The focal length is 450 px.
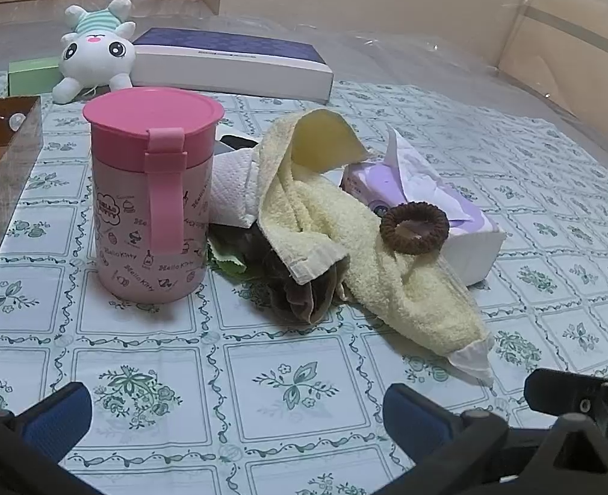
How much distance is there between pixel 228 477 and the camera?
0.731 feet

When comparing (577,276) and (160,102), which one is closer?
(160,102)

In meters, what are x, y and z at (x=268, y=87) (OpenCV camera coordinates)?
(-0.054, -0.270, 0.723)

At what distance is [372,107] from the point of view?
802mm

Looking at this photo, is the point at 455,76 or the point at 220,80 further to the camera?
the point at 455,76

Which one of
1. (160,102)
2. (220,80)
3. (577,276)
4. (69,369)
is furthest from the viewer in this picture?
(220,80)

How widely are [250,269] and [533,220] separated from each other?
1.391 ft

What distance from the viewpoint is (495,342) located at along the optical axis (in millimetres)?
355

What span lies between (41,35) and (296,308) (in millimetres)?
1093

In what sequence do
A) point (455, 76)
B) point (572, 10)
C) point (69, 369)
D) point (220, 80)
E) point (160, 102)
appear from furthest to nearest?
point (572, 10) > point (455, 76) > point (220, 80) > point (160, 102) > point (69, 369)

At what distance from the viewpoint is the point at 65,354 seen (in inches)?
10.12

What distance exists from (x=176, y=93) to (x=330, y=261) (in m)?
0.162

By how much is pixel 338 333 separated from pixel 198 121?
0.585ft

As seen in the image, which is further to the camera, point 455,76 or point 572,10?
point 572,10

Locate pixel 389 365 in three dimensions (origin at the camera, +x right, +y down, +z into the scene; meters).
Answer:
(0.063, 0.084, 0.313)

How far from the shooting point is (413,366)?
0.317 metres

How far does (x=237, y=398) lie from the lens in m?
0.266

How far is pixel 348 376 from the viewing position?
0.299 metres

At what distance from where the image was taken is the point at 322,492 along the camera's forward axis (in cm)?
22.7

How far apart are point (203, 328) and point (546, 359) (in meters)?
0.296

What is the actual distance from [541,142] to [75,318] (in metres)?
1.042

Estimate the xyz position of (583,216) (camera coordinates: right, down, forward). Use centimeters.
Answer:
(47.6, -5.9, 65.4)

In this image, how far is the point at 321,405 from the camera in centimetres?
27.7
